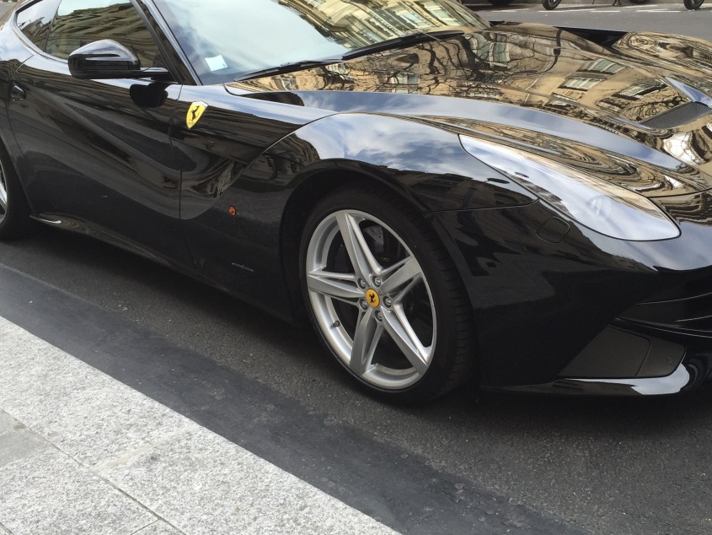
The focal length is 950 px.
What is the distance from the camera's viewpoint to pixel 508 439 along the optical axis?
2890mm

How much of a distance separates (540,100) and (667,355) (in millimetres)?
959

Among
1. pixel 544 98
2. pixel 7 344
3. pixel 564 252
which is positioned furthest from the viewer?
pixel 7 344

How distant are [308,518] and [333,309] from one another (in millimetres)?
884

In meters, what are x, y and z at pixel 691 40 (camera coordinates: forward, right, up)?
(4.18, 1.52, 1.03)

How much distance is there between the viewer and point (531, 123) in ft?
9.61

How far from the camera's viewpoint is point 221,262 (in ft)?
11.8

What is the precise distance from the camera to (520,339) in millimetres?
2693

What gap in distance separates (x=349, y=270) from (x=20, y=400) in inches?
47.8

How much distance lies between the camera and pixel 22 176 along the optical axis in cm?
480

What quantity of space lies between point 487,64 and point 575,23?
11.2 meters

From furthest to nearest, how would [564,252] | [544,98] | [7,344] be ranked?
[7,344]
[544,98]
[564,252]

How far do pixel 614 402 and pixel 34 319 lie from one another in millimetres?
2502

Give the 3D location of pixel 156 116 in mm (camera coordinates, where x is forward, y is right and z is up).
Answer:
(3698, -765, 582)

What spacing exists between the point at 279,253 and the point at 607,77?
1.33 metres

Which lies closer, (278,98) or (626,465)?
(626,465)

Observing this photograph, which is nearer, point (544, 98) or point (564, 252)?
point (564, 252)

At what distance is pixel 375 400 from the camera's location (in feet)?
10.5

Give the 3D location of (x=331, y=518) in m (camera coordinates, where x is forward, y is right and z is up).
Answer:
(2.54, -0.06, -0.65)

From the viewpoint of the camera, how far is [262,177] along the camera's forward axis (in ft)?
10.7

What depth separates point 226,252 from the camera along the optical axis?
3.53 m

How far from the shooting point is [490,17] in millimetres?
16658
